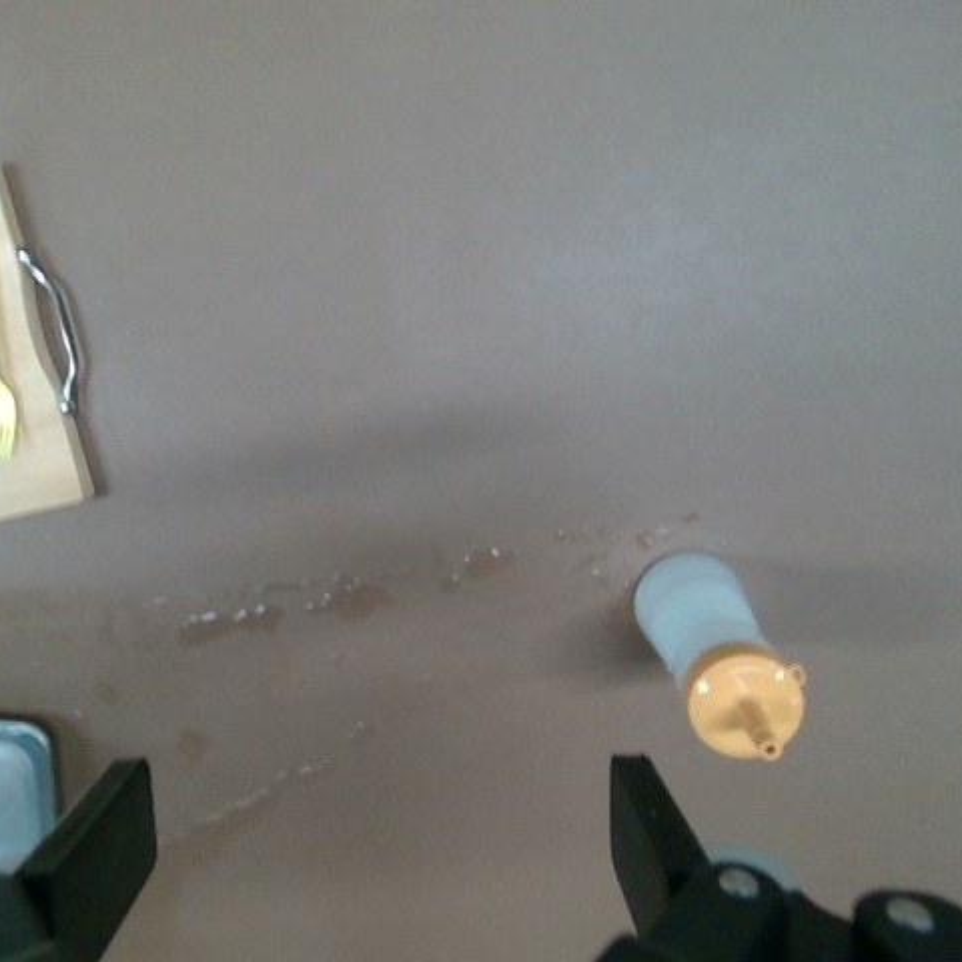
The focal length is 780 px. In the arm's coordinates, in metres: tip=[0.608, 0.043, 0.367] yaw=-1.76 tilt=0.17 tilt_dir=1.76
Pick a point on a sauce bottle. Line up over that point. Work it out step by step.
Sauce bottle: pixel (710, 642)
Spot straight below the gripper: (501, 474)
Gap right in the image ≈ 0.115 m
Gap up in the image ≈ -0.062 m
Image right, in the arm's axes = (cos(yaw), sin(yaw)) = (cos(-1.76), sin(-1.76)) = (-0.188, -0.982)
Image up, in the arm's axes = (-sin(yaw), cos(yaw)) = (0.982, -0.188)
Move = gap right × image right + gap up × image up = 0.115 × (-0.188, -0.982) + (-0.062) × (0.982, -0.188) = (-0.083, -0.101) m
Target = tip + move = (0.608, 0.043) + (-0.083, -0.101) = (0.525, -0.058) m
Distance to move = √((-0.083)² + (-0.101)²) = 0.131 m
Already lined up (within 0.02 m)? 0.131 ≥ 0.02, so no
